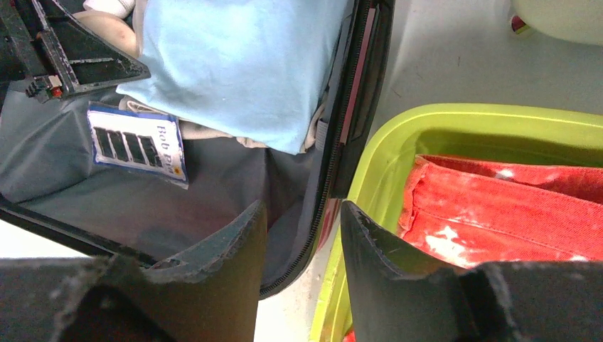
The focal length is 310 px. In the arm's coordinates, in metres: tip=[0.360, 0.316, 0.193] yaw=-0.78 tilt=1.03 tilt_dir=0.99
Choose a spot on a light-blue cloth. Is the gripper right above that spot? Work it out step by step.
Light-blue cloth: pixel (242, 63)
Going straight down, the gripper lands at: (350, 207)
Offset right in the image: about -0.104 m
Offset up in the image: about 0.145 m
Image right, in the arm's axes = (cos(yaw), sin(yaw)) = (cos(-0.78), sin(-0.78)) = (0.711, -0.703)
Image up, in the arm's axes = (-sin(yaw), cos(yaw)) = (0.703, 0.711)
Move = offset right * image right + offset up * image up = -0.104 * (0.711, -0.703) + 0.145 * (0.703, 0.711) = (0.028, 0.176) m
Target = tip + move = (0.360, 0.316) + (0.028, 0.176) = (0.388, 0.492) m
Length of the move = sqrt(0.028^2 + 0.176^2) = 0.178 m
Lined up (within 0.02 m)? 0.178 >= 0.02, so no
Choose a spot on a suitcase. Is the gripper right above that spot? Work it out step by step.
Suitcase: pixel (142, 210)
Going straight down, the gripper lands at: (350, 207)
Offset right in the image: about -0.221 m
Offset up in the image: about -0.002 m
Image right, in the arm's axes = (cos(yaw), sin(yaw)) = (cos(-0.78), sin(-0.78)) = (0.711, -0.703)
Image up, in the arm's axes = (-sin(yaw), cos(yaw)) = (0.703, 0.711)
Move = offset right * image right + offset up * image up = -0.221 * (0.711, -0.703) + (-0.002) * (0.703, 0.711) = (-0.159, 0.154) m
Target = tip + move = (0.360, 0.316) + (-0.159, 0.154) = (0.201, 0.470) m
Length of the move = sqrt((-0.159)^2 + 0.154^2) = 0.221 m
Lined up (within 0.02 m)? 0.221 >= 0.02, so no
